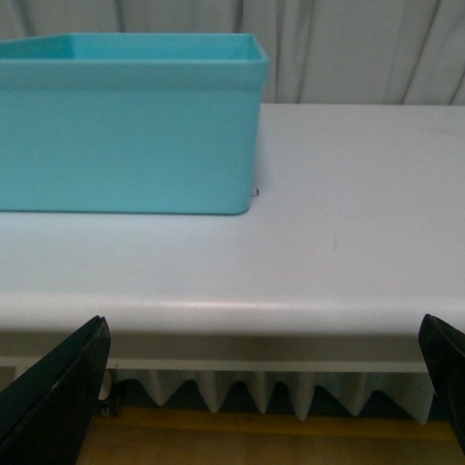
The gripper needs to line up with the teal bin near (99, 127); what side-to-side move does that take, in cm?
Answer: 9.6 cm to the left
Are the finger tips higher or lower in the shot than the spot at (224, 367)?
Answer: higher
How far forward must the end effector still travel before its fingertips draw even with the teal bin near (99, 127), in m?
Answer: 0.197 m
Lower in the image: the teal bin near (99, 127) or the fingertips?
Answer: the fingertips
